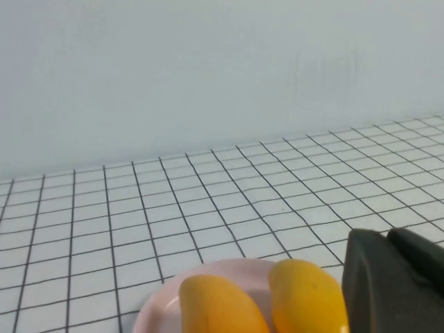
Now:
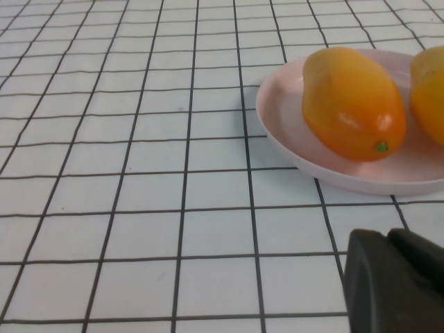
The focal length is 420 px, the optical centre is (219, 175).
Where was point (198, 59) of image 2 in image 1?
[74, 284]
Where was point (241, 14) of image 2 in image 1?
[115, 223]
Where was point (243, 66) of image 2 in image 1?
[119, 289]
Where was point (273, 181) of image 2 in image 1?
out of view
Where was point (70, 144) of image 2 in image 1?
out of view
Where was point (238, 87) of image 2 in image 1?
[115, 316]
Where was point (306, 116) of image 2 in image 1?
out of view
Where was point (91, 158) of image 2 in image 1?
out of view
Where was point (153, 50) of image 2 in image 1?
[25, 282]
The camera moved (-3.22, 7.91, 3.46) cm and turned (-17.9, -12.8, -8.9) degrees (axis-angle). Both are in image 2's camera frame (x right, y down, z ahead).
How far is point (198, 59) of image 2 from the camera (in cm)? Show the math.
In image 1: (74, 284)
Lens distortion: small
Corrected for the turn = (74, 284) rotated by (17.9, 12.8, 8.9) degrees = (171, 133)
Disparity in y = 133 − 59 = 74 px
Pixels from centre = 133 − 175 = -42 px
Depth = (focal length × move down − pixels from centre × move ahead) / disparity = (420 × 7.91 − (-42) × 3.46) / 74 = (3322.2 − (-145.32)) / 74 = 3467.52 / 74 = 46.9 cm
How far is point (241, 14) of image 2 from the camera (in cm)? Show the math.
In image 1: (115, 223)
Lens distortion: small
Corrected for the turn = (115, 223) rotated by (17.9, 12.8, 8.9) degrees = (214, 82)
Disparity in y = 82 − 14 = 68 px
Pixels from centre = 82 − 175 = -93 px
Depth = (focal length × move down − pixels from centre × move ahead) / disparity = (420 × 7.91 − (-93) × 3.46) / 68 = (3322.2 − (-321.78)) / 68 = 3643.98 / 68 = 53.6 cm
